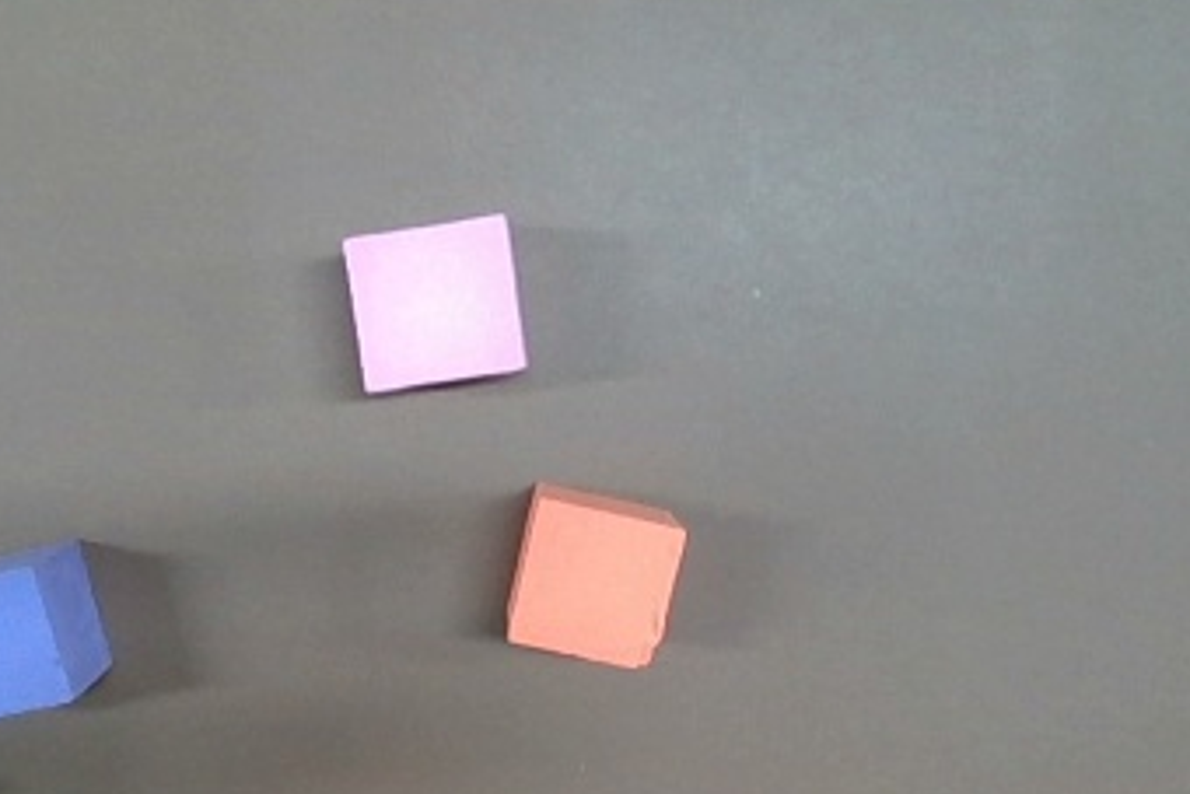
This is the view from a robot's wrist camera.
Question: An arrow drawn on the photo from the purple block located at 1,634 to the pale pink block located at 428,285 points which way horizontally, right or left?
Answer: Right.

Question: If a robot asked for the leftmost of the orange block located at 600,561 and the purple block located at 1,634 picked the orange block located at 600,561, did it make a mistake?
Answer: Yes.

